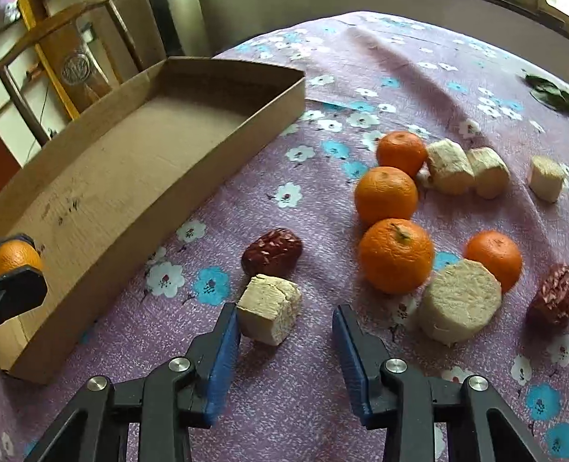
Taking depth into account, the pale cut chunk at 269,309 and the spot at 425,327 are 7.1 centimetres apart.
From the look of it, the bigger pale chunk at 460,307 is 9.4 centimetres from the camera.
The red date at 272,250 appears at a camera distance of 13.5 centimetres.
Measured from the camera, the purple flowered cloth at 336,449 is 9.1 centimetres away.
The estimated depth of the spot at 425,327 from the camera is 11.1 centimetres.
From where the picture was taken, the pale cut chunk at 269,309 is about 11.1 centimetres away.
In this image, the depth of the box at 198,178 is roughly 16.8 centimetres.
